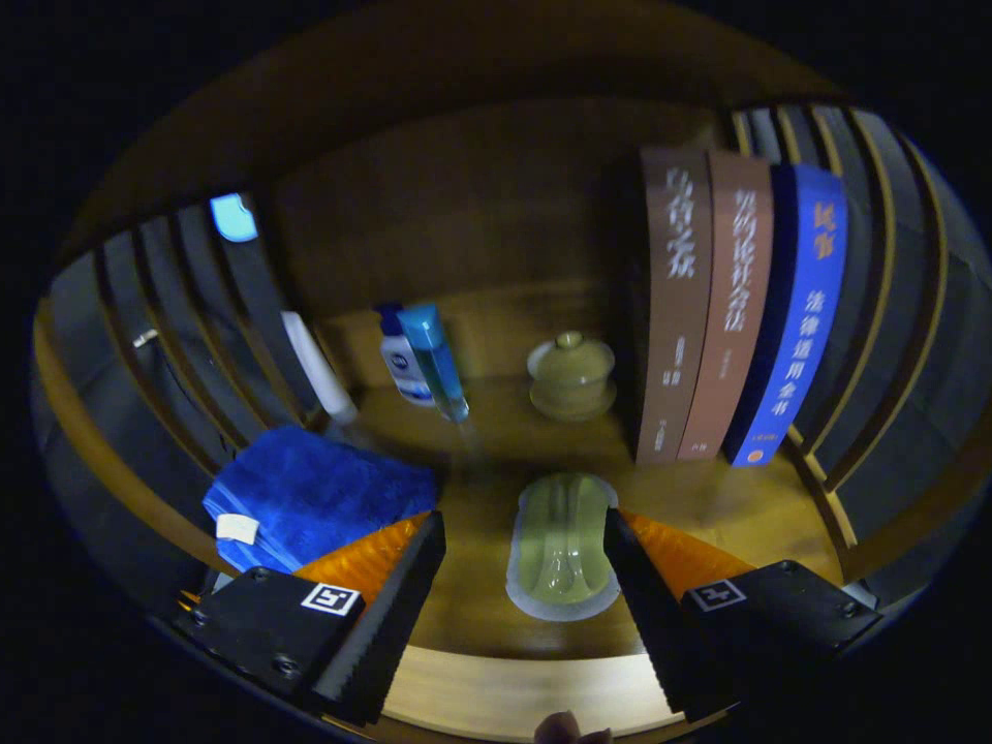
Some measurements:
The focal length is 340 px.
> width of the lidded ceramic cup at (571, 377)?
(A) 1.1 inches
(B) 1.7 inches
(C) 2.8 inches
C
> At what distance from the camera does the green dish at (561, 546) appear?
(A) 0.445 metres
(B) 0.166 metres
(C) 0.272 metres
B
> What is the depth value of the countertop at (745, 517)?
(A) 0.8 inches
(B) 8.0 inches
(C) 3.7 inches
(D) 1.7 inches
B
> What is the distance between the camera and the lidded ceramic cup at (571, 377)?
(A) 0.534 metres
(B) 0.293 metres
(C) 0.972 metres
B
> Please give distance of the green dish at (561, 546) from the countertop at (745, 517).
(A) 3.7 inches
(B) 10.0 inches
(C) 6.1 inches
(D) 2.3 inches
C
